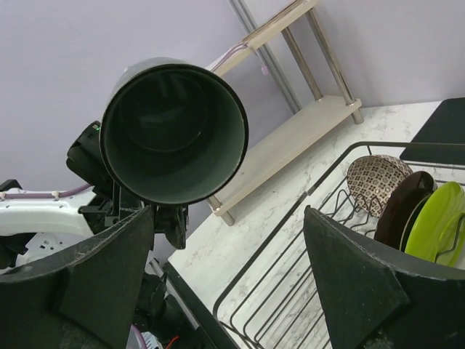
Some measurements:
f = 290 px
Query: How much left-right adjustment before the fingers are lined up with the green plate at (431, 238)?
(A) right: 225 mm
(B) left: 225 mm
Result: (A)
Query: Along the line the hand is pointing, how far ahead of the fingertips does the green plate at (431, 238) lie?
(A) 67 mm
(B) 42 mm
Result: (A)
